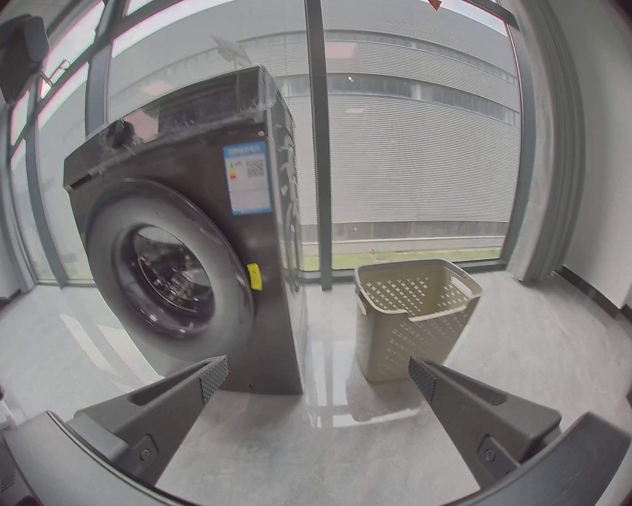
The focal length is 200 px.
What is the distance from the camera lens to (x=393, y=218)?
1.08 meters

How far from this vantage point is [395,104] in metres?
0.81

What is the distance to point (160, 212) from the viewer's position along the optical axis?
304mm

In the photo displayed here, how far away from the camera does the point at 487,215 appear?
3.536ft

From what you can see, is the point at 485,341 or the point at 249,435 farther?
the point at 485,341

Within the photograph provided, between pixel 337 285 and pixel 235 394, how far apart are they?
31.38 inches

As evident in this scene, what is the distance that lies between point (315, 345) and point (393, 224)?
0.79m

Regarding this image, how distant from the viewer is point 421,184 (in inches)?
39.20

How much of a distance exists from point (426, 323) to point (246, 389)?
1.919ft

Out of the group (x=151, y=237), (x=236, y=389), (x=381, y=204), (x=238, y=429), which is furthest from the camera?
(x=381, y=204)

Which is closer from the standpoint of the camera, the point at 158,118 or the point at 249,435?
the point at 158,118

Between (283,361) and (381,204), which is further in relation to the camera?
(381,204)

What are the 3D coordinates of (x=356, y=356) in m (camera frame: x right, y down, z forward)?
(0.155, 0.388, 0.678)

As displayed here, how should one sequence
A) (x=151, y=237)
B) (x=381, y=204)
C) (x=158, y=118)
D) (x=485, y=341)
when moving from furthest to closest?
(x=381, y=204), (x=485, y=341), (x=151, y=237), (x=158, y=118)

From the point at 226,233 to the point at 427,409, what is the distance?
0.75m

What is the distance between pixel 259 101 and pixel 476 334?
1.12 meters

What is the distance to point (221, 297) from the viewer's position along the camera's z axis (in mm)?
382

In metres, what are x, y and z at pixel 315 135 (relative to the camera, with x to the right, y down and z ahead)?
(-0.002, -0.526, 0.801)

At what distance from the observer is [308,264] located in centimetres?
116.2

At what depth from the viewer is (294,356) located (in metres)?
0.46

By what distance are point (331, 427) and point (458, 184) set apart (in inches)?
52.98

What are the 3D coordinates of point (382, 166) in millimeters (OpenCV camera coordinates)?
(348, -453, 952)

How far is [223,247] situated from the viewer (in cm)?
33.7
